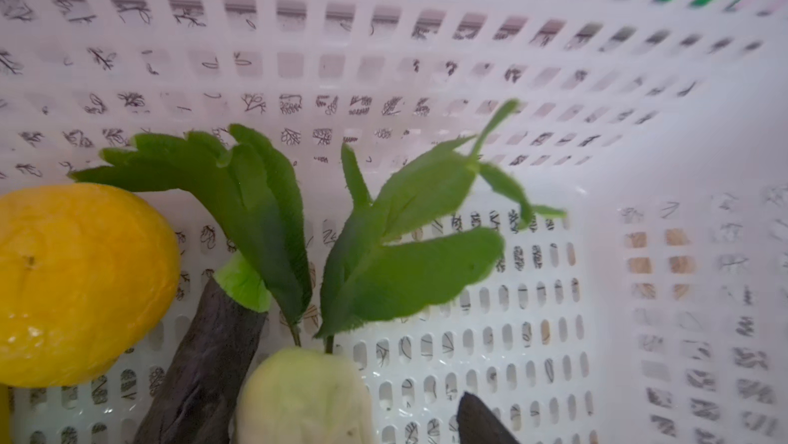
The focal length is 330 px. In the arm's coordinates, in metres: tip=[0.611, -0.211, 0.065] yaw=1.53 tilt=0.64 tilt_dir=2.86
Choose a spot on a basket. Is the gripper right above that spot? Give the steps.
Basket: at (640, 341)
Spot straight below the gripper: (342, 416)
Error right in the image ≈ 0.133 m
Error up in the image ≈ 0.010 m
Image right, in the arm's axes = (cos(yaw), sin(yaw)) = (cos(1.53), sin(1.53)) = (0.041, 0.999)
Image up, in the arm's axes = (-sin(yaw), cos(yaw)) = (-0.999, 0.041)
Move = error right × image right + error up × image up = 0.133 × (0.041, 0.999) + 0.010 × (-0.999, 0.041) = (-0.005, 0.133) m
Goal = tip + move = (0.611, -0.211) + (-0.005, 0.133) = (0.606, -0.078) m
Distance to move = √((-0.005)² + 0.133²) = 0.133 m
Lined up (within 0.02 m)? 0.133 ≥ 0.02, so no
